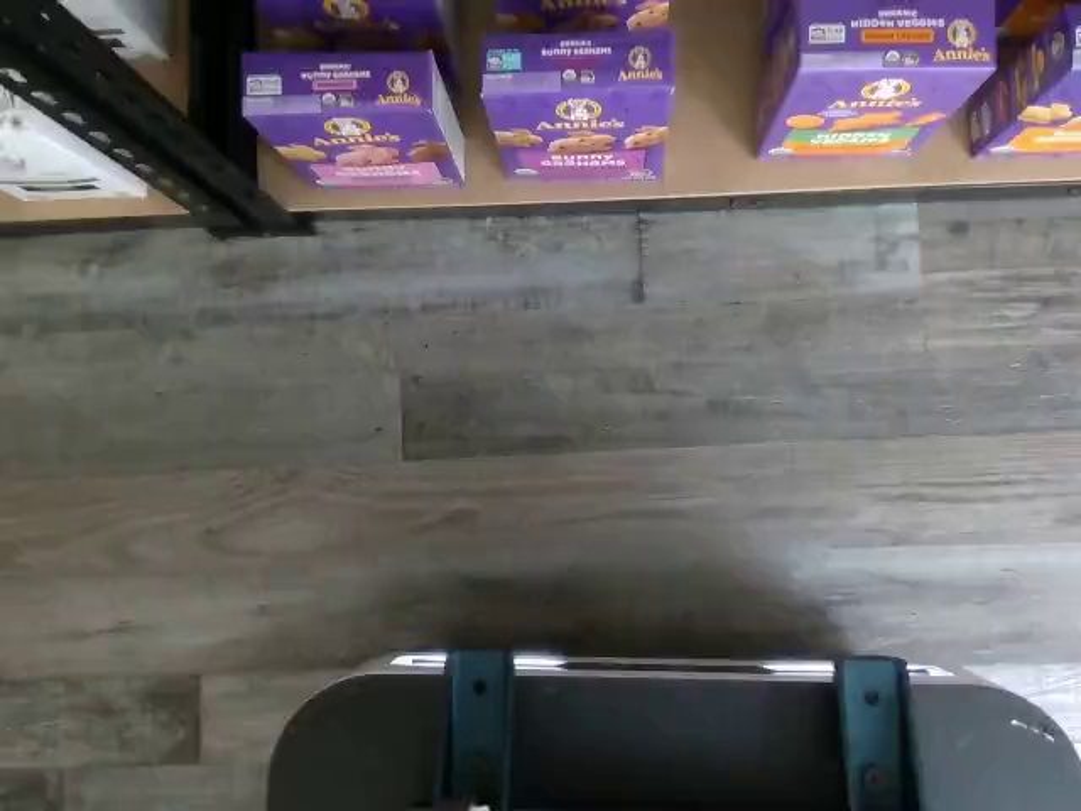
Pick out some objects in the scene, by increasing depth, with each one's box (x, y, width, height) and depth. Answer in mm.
1. purple snack box: [758, 0, 239, 157]; 736 mm
2. purple snack box: [243, 52, 221, 136]; 748 mm
3. purple snack box: [481, 30, 193, 151]; 754 mm
4. purple snack box: [966, 5, 115, 152]; 792 mm
5. white box: [0, 90, 147, 111]; 828 mm

